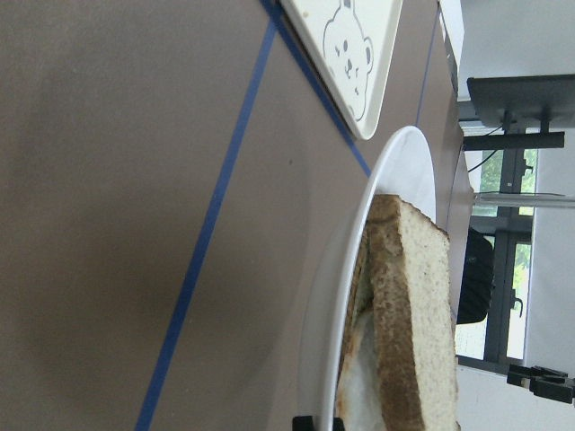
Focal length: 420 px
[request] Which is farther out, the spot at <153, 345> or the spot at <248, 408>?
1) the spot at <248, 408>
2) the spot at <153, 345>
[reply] 1
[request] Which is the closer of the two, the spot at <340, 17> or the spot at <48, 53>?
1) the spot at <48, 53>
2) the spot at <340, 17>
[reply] 1
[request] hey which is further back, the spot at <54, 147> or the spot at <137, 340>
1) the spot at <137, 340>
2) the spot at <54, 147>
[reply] 1
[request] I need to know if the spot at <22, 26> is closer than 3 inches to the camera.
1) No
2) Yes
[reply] 1
